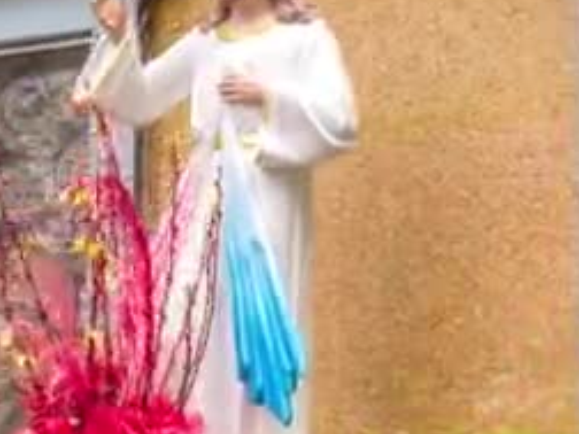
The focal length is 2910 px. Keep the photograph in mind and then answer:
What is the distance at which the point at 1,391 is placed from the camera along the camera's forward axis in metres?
7.97

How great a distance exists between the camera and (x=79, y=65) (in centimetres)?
795

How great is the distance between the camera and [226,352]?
6.36 metres

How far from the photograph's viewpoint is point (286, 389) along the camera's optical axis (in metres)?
6.21

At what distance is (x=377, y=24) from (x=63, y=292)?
990 mm

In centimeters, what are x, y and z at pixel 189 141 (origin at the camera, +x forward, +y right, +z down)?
(709, -24, -18)

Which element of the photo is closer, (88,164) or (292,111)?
(292,111)

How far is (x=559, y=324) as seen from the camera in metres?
6.57

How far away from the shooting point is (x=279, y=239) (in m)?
6.41

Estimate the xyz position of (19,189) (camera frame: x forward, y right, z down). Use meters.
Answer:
(8.05, -0.75, -0.08)

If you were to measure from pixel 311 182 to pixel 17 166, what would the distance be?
1.68m

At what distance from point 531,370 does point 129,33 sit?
1188mm

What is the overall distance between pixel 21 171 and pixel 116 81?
1.45m

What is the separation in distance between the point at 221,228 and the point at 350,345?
25.3 inches

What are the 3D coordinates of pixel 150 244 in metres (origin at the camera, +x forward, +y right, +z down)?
(6.50, -0.31, 0.06)

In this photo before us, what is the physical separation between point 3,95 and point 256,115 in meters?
1.86

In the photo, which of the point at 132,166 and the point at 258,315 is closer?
the point at 258,315

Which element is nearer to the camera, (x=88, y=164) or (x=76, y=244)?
(x=76, y=244)

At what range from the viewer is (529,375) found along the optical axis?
6611 millimetres

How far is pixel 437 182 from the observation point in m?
6.80

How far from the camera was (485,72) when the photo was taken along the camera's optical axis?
6.79 meters
